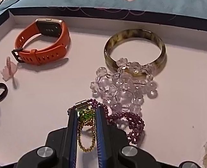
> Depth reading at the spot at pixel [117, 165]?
Maybe 0.080 m.
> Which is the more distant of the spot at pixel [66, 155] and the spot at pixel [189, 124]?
The spot at pixel [189, 124] is farther.
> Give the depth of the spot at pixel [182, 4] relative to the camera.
Its depth is about 0.366 m.
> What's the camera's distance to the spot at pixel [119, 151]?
Roughly 0.083 m.
